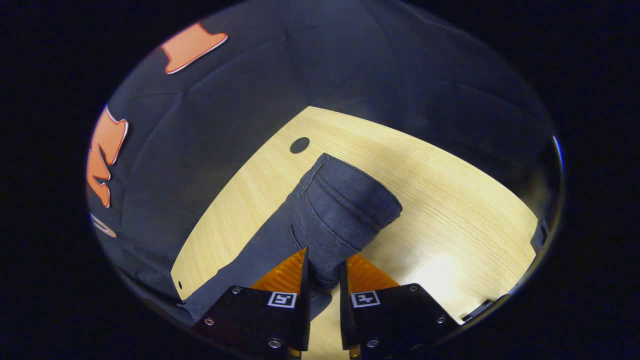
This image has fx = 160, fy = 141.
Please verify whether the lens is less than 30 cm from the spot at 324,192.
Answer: yes
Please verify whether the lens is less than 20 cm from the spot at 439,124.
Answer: no
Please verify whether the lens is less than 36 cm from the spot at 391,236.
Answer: yes
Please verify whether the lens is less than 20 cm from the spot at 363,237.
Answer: yes
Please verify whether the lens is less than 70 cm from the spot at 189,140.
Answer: yes
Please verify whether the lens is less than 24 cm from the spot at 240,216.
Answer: no
